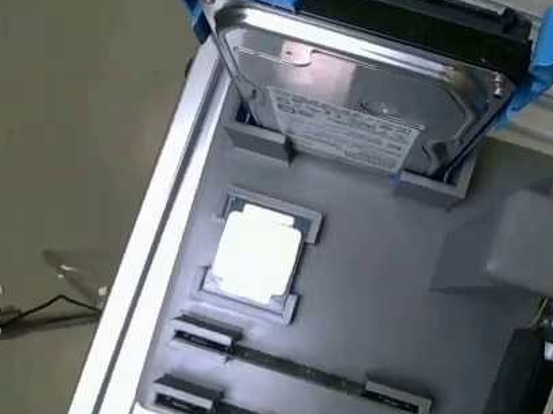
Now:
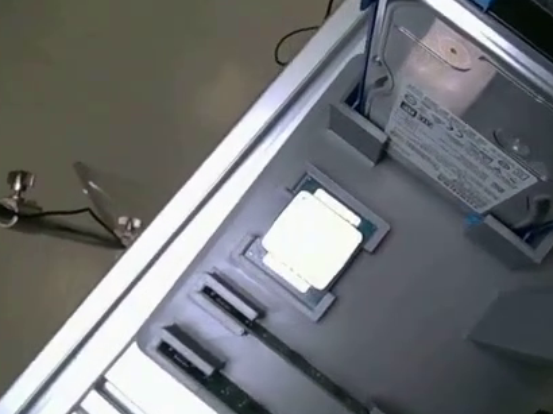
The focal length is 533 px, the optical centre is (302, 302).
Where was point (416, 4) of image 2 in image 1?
[238, 26]
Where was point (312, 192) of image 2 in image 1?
[240, 210]
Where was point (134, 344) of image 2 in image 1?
[137, 405]
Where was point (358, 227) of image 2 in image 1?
[293, 225]
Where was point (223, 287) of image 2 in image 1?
[193, 326]
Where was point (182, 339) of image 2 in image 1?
[176, 385]
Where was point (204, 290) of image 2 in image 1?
[177, 335]
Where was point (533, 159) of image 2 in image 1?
[405, 115]
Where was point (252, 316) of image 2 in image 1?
[229, 341]
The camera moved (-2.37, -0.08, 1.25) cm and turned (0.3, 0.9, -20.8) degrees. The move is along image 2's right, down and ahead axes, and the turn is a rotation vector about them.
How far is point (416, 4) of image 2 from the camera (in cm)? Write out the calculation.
Match in image 1: (238, 26)
Lens distortion: small
Without the rotation = (238, 26) rotated by (-0.3, -0.9, 20.8) degrees = (331, 23)
Parallax in x = 331 - 416 = -85 px
Pixels from centre = 331 - 302 = 29 px
Depth = (focal length · move right - pixels from centre · move ahead) / parallax = (533 · (-2.37) - 29 · 1.25) / (-85) = (-1263.21 - 36.25) / (-85) = -1299.46 / (-85) = 15.3 cm
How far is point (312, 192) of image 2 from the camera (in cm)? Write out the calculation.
Match in image 1: (240, 210)
Lens distortion: small
Without the rotation = (240, 210) rotated by (-0.3, -0.9, 20.8) degrees = (268, 195)
Parallax in x = 268 - 312 = -44 px
Pixels from centre = 268 - 302 = -34 px
Depth = (focal length · move right - pixels from centre · move ahead) / parallax = (533 · (-2.37) - (-34) · 1.25) / (-44) = (-1263.21 - (-42.5)) / (-44) = -1220.71 / (-44) = 27.7 cm
